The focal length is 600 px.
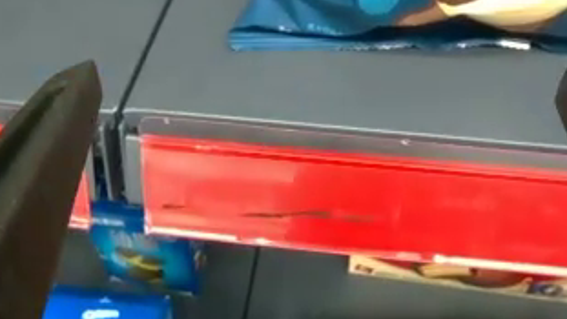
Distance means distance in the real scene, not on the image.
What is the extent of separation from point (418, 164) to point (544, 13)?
0.247 feet

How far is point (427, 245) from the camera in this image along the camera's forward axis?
0.801 feet

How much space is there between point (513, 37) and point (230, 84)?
4.80 inches

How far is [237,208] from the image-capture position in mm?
247

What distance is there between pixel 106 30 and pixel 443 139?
15.6 centimetres

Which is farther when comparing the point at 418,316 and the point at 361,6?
the point at 418,316

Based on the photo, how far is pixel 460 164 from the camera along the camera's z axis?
225mm

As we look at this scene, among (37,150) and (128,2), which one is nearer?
(37,150)

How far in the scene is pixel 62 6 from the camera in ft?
0.916

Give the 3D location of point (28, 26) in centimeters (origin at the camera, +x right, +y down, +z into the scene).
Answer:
(-11.7, -6.1, 26.9)

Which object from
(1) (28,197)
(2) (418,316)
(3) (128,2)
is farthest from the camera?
(2) (418,316)

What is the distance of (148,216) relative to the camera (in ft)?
0.843

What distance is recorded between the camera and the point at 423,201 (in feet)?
0.763

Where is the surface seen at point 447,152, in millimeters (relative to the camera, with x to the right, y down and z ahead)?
(61, -3, 222)

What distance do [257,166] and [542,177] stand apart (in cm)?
10.7

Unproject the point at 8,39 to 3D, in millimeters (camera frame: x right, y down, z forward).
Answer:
(-123, -54, 264)

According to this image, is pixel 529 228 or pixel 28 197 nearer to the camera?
pixel 28 197

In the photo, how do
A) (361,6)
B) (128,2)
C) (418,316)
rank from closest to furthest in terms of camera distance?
(361,6) → (128,2) → (418,316)

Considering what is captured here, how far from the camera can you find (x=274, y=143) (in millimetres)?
230

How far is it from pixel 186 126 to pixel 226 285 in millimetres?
411

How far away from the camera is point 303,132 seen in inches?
8.90

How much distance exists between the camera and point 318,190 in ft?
0.775

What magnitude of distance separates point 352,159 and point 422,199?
32 millimetres
